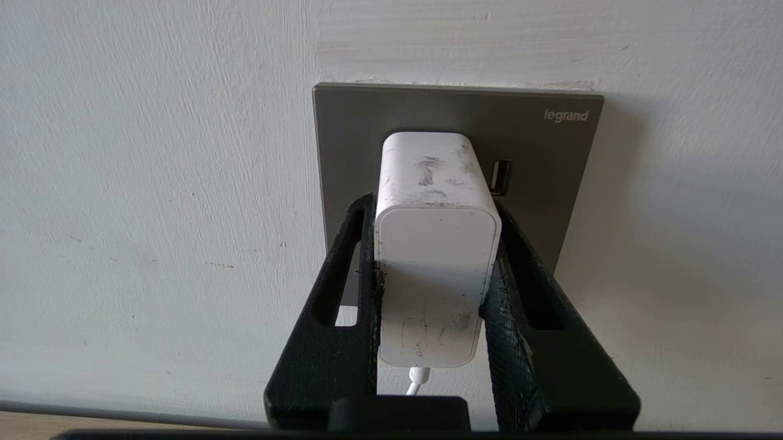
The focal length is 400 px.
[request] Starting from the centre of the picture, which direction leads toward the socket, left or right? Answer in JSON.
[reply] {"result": "right"}
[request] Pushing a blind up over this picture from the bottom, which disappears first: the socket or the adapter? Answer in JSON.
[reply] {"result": "the adapter"}
